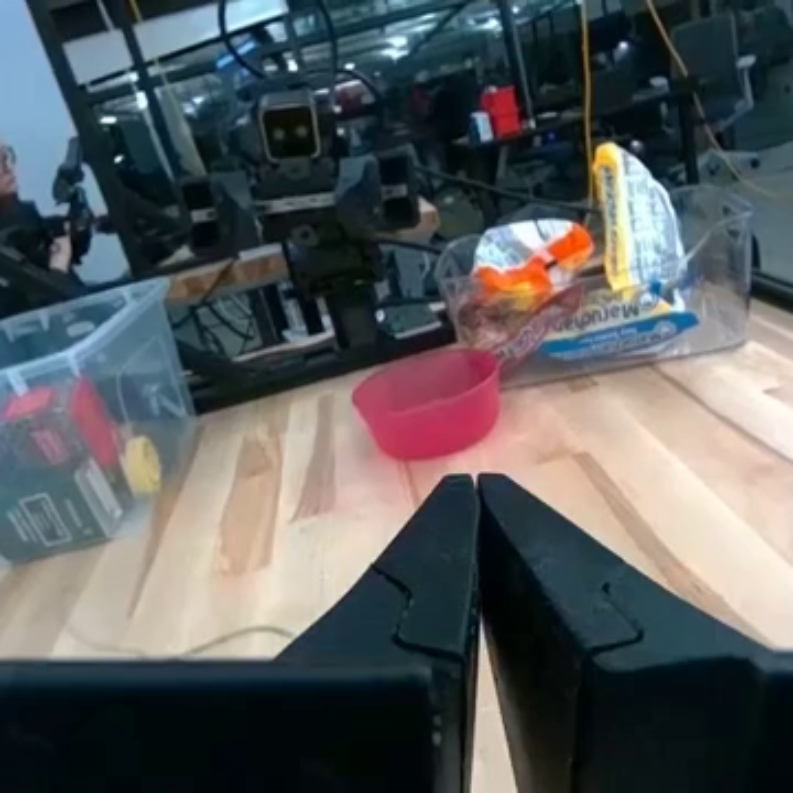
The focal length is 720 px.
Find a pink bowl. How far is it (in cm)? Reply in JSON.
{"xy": [439, 375], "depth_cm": 61.3}
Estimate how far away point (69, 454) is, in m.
0.508
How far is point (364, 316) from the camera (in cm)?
74.6
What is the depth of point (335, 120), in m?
0.581
